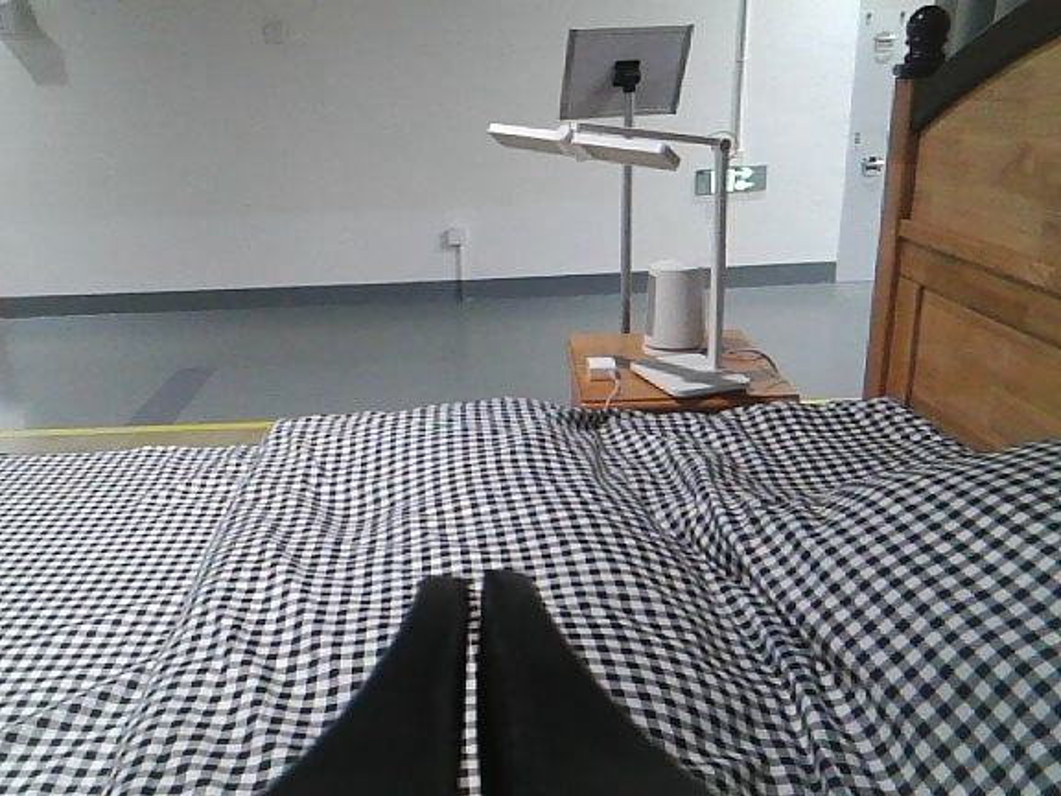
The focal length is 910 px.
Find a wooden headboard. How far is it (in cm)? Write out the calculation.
Position in the image: (964, 336)
Opposite edges: (962, 50), (962, 439)
Span in the image = 439 - 50 = 389 px
Physical span: about 51.4 cm
Depth = focal length * physical span / span in the image = 910 * 51.4 / 389 = 120.2 cm
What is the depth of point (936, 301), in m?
1.338
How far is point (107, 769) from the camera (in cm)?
80.6
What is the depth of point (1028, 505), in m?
0.775
